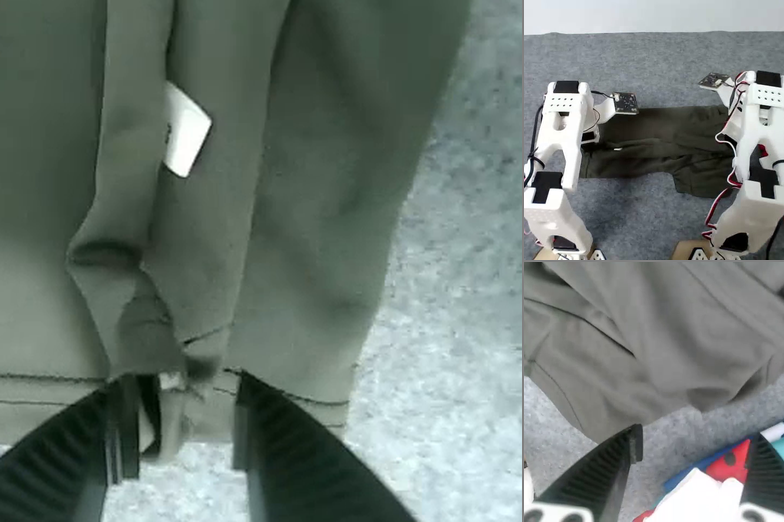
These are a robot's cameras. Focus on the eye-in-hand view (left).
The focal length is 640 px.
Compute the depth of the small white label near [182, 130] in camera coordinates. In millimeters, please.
140 mm from the camera.

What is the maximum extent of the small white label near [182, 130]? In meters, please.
My estimate is 0.017 m.

